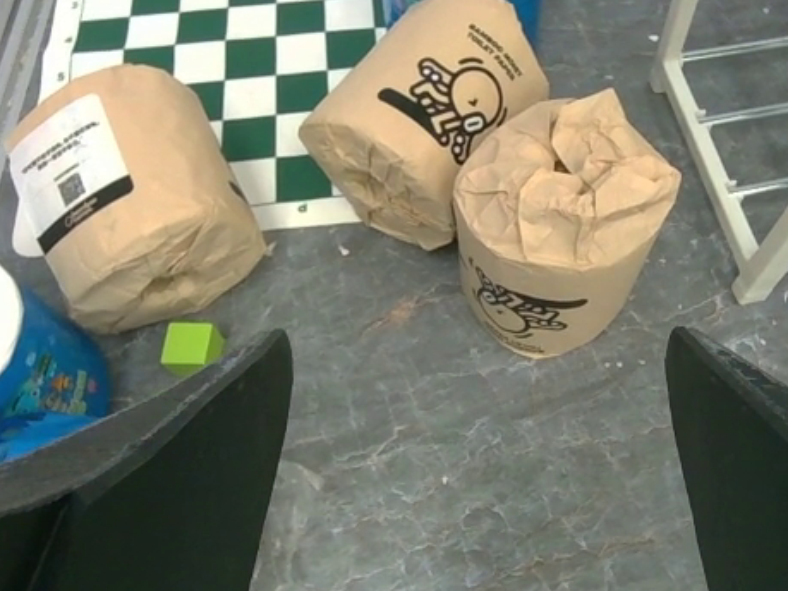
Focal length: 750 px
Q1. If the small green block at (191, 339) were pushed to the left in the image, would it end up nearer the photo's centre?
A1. no

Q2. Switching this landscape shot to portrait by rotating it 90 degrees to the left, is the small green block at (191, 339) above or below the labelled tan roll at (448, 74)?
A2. below

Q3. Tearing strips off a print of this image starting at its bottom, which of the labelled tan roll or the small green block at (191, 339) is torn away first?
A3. the small green block

